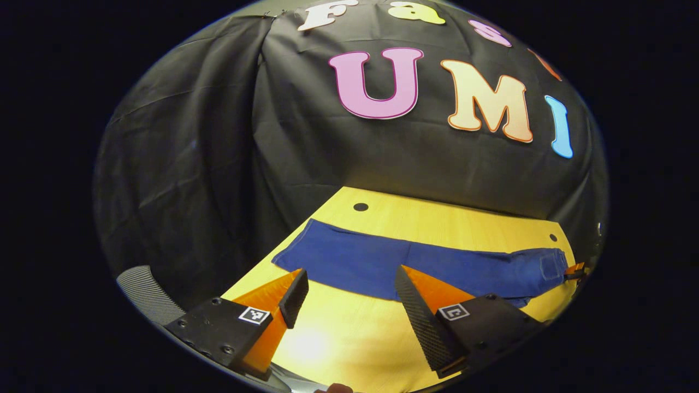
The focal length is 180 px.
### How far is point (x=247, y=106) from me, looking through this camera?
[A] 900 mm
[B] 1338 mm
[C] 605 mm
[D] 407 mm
C

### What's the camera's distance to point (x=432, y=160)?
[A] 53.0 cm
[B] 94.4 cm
A

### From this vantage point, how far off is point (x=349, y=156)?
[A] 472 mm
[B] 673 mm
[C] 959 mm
B

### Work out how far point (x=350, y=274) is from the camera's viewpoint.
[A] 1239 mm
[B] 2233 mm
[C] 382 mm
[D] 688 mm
C

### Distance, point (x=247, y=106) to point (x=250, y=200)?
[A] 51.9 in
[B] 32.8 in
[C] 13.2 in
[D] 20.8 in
D

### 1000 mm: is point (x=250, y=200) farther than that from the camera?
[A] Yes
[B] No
B

